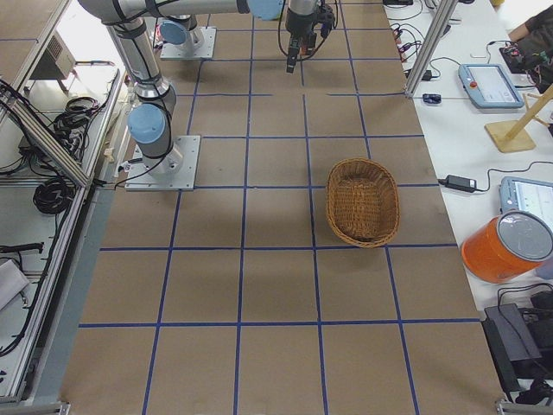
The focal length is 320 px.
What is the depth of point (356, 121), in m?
1.344
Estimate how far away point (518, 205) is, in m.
1.187
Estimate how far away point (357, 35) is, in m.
1.639
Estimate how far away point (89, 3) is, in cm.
69.0
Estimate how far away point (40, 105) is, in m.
2.342
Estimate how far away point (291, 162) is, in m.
1.242
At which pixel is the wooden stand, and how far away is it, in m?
(512, 136), 1.366 m
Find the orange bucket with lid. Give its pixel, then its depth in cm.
(512, 245), 91.9 cm
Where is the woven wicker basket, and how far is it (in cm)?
(363, 202), 112.6 cm
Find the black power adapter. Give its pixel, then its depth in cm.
(450, 181), 126.3 cm
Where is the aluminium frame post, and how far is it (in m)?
(443, 18), 1.101 m
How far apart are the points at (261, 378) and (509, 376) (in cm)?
68.1
